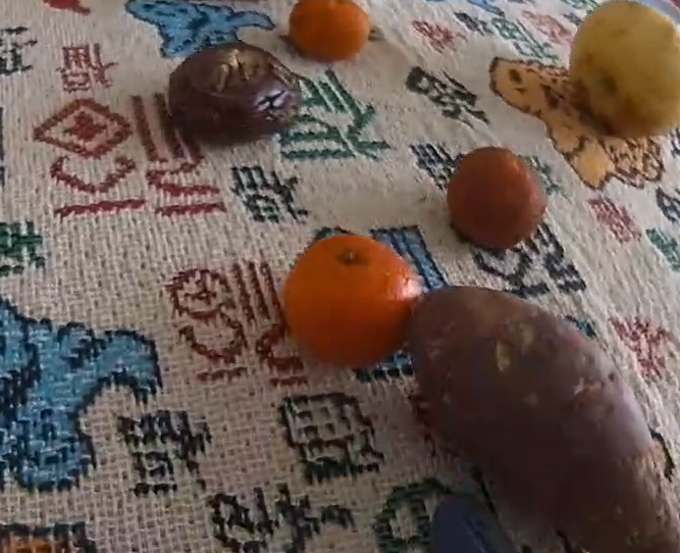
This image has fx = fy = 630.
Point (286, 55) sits 9.6 inches from the camera.
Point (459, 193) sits 7.5 inches from the camera.
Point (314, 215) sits 7.4 inches from the camera.
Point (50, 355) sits 5.3 inches from the camera.
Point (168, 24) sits 9.4 inches from the camera.
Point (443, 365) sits 5.3 inches from the camera.
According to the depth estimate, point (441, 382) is 5.3 inches from the camera.
